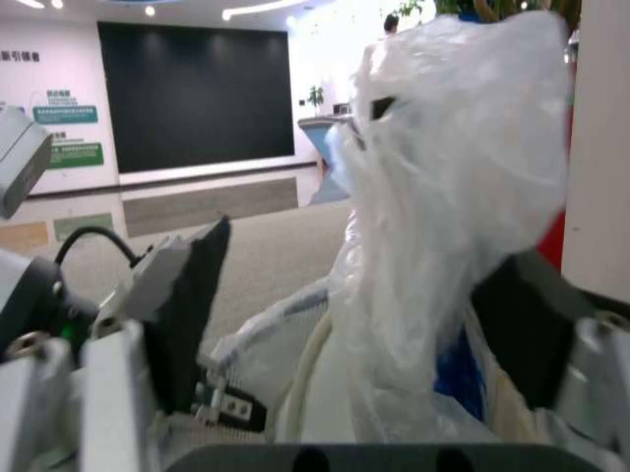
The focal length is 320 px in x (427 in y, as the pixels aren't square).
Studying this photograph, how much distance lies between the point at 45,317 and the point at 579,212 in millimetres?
1208

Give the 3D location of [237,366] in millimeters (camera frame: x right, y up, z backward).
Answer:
(-54, -69, -224)

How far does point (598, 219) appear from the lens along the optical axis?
0.897 meters

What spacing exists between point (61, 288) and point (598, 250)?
1201 mm

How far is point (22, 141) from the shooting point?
0.172m

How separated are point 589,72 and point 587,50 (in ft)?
0.153

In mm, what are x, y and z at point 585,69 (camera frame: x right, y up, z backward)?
(761, 351, -890)

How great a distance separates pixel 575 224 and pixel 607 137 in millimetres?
199

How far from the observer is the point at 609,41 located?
83.7 centimetres

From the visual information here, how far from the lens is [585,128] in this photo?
90.5 cm

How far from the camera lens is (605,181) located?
874 mm

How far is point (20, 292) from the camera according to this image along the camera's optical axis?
0.537 ft

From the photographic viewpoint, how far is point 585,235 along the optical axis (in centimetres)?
92.9

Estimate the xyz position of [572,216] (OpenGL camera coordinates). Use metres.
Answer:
(0.780, 0.043, -0.955)

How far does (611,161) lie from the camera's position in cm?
85.6

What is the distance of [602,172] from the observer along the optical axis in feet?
2.876
